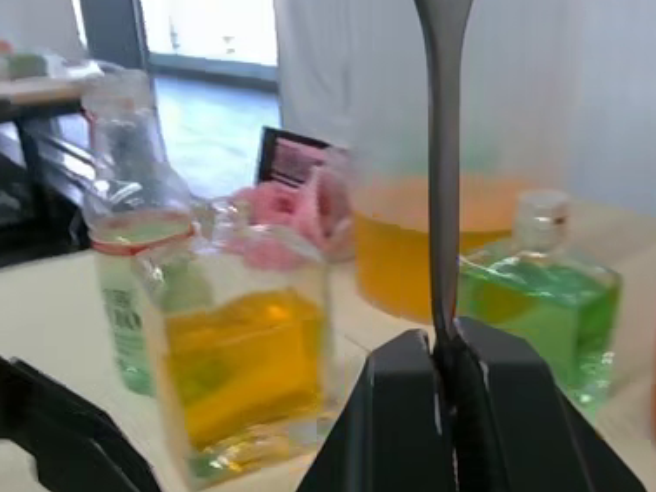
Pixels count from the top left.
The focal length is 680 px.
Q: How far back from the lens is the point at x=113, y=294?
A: 42.5 cm or so.
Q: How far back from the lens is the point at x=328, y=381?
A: 37.6 cm or so.
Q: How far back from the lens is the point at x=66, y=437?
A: 19.1 cm or so.
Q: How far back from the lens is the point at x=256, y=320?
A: 34.9 cm or so.
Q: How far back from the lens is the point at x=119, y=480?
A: 18.4 cm or so.
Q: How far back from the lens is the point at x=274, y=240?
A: 35.2 cm or so.
